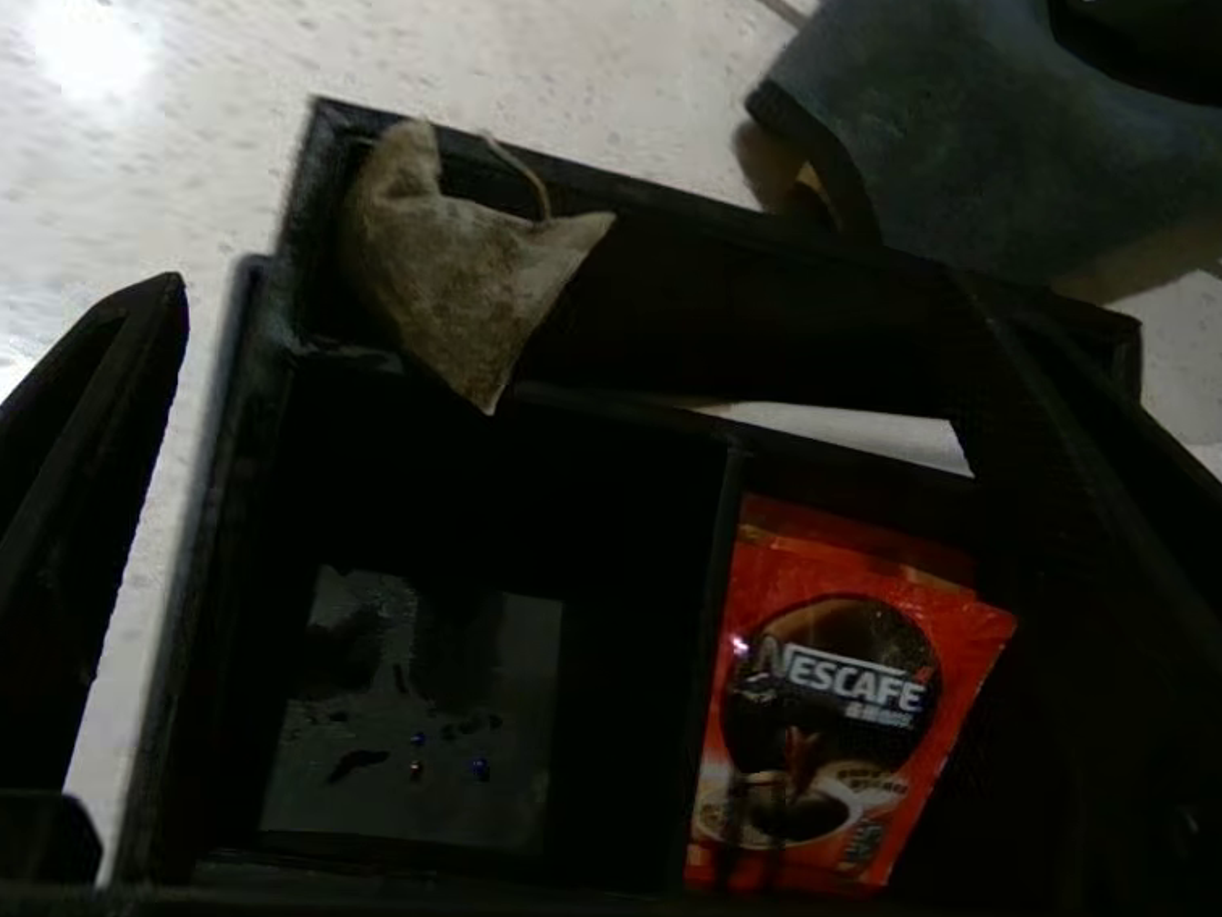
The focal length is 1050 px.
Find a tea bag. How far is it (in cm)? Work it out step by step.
Position in the image: (458, 269)
Opposite edges: (349, 186), (548, 313)
Size in pixels = sqrt((548 - 349)^2 + (313 - 186)^2) = 236 px
Actual size: about 3.6 cm
Distance = focal length * actual size / size in pixels = 1050 * 3.6 / 236 = 16.0 cm
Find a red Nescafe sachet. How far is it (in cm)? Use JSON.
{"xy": [846, 718], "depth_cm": 20.0}
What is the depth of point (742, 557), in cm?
19.3
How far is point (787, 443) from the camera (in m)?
0.18
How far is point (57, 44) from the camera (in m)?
0.25
